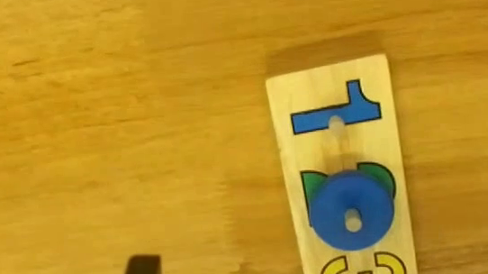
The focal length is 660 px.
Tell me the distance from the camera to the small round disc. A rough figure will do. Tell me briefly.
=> Roughly 0.30m from the viewpoint.
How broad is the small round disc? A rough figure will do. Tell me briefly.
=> 0.04m, roughly.
